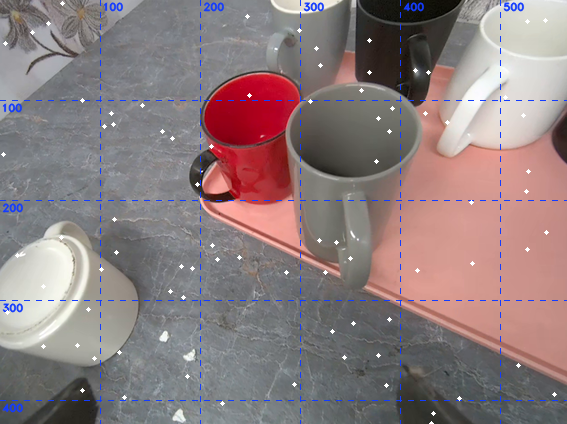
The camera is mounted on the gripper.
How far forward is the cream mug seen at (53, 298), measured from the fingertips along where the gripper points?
107 mm

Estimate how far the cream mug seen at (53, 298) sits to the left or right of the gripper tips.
Left 132 mm

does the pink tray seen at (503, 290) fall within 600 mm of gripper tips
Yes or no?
Yes

